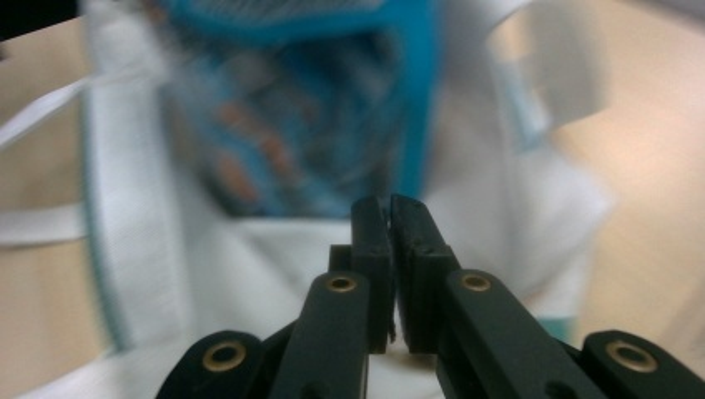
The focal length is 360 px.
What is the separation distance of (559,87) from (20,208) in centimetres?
40.6

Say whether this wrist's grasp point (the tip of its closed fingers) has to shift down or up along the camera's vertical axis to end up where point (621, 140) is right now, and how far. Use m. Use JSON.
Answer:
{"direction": "up", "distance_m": 0.049}

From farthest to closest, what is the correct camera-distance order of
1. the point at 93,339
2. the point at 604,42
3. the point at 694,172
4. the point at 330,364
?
the point at 604,42, the point at 694,172, the point at 93,339, the point at 330,364

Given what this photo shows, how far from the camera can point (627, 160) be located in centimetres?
24.9

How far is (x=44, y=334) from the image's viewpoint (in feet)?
0.632

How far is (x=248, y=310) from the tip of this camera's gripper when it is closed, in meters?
0.105

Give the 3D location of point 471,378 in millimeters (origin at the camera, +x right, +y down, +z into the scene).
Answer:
(21, 31, 63)

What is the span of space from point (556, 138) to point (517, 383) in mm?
258

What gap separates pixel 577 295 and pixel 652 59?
252 mm

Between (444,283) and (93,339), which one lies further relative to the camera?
(93,339)

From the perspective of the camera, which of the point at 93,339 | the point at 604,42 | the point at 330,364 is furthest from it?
the point at 604,42

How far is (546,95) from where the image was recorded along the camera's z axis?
0.287 meters

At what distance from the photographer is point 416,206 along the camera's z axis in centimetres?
9.7

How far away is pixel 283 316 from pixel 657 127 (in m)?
0.297

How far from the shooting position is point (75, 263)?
21.6 centimetres

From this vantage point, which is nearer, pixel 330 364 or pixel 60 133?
pixel 330 364

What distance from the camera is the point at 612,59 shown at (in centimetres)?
31.4

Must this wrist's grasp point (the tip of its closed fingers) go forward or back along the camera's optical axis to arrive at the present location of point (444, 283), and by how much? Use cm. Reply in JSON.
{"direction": "back", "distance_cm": 4.2}

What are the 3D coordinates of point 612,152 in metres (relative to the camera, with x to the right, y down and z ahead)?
(0.184, -0.034, 0.254)

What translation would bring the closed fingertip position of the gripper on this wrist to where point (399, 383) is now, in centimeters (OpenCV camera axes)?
(1.4, 8.1, 5.8)

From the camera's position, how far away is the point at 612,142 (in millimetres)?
259

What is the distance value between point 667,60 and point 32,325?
498 mm

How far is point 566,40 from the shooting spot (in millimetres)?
330

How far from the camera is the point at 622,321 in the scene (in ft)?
0.617

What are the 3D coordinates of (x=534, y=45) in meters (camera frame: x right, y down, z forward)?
(0.166, -0.140, 0.327)

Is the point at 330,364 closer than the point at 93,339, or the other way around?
the point at 330,364

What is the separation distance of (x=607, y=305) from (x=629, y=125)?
0.500 feet
